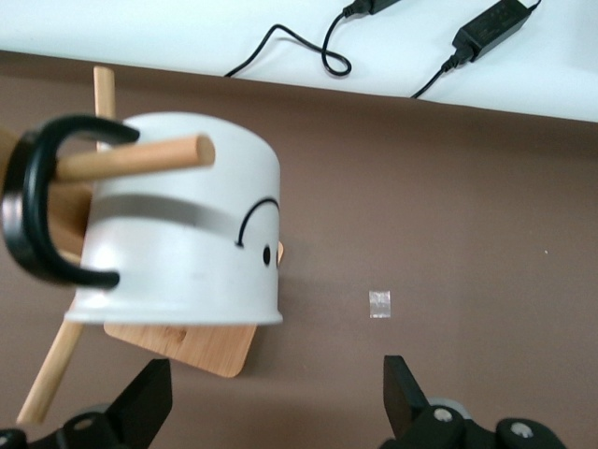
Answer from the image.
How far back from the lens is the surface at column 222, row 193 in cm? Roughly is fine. ~15 centimeters
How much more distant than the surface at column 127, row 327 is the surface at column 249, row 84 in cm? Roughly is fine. ~11 centimeters
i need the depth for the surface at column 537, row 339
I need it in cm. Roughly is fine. ~41 centimeters
